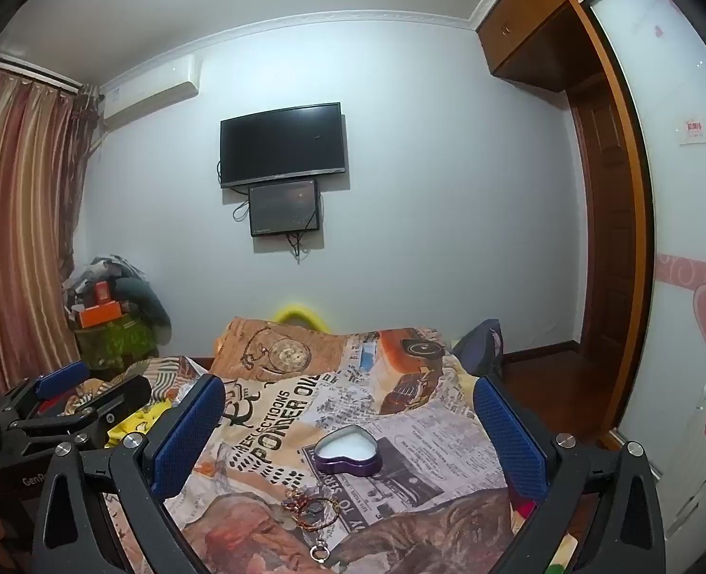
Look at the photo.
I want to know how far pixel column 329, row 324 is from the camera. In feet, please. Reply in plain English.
Somewhere near 5.6 ft.
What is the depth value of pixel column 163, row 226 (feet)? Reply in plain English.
Depth: 5.1 ft.
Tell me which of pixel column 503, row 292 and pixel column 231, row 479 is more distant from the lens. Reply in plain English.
Pixel column 503, row 292 is the more distant one.
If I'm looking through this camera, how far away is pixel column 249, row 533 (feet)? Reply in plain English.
0.7 ft from the camera.
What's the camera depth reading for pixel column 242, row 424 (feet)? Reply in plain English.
Around 1.6 ft.
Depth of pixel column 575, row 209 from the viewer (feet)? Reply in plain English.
Looks like 5.3 ft.
